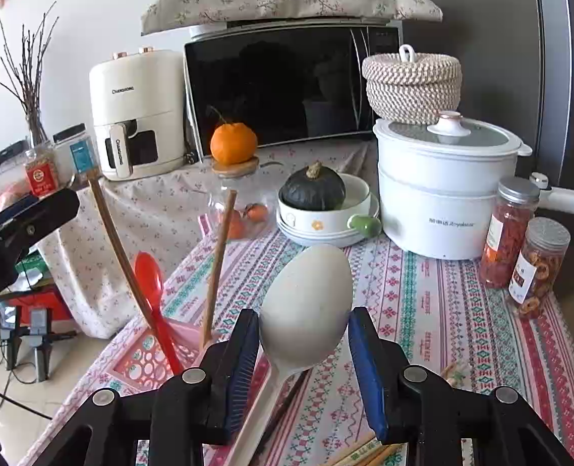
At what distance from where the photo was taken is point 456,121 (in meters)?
0.380

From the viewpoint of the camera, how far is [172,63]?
59.1 cm

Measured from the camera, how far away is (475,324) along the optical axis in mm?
310

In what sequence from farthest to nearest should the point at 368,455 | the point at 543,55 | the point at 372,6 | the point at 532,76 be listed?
the point at 372,6 > the point at 532,76 > the point at 543,55 > the point at 368,455

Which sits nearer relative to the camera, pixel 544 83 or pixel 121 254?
pixel 121 254

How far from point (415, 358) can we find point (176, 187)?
0.586 m

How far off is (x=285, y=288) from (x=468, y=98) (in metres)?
0.730

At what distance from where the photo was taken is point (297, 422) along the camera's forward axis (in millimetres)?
250

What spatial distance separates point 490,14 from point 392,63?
1.101ft

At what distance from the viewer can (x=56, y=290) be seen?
2.482 ft

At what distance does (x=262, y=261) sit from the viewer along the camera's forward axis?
1.565 ft

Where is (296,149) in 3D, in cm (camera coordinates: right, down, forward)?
(1.9, -18.4, 66.5)

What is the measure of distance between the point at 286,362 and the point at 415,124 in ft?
1.435

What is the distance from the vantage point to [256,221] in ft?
1.880

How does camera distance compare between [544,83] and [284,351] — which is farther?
[544,83]

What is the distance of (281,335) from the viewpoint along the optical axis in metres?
0.109

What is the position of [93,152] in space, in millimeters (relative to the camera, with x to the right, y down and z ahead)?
(-482, -200, 645)

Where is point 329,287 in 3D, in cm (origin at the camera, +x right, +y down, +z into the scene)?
(1.6, 2.1, 11.5)

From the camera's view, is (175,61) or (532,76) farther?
(175,61)

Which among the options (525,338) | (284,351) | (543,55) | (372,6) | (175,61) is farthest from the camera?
(175,61)

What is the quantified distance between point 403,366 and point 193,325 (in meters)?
0.344

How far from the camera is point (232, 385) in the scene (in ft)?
0.257

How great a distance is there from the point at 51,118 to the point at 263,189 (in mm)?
779
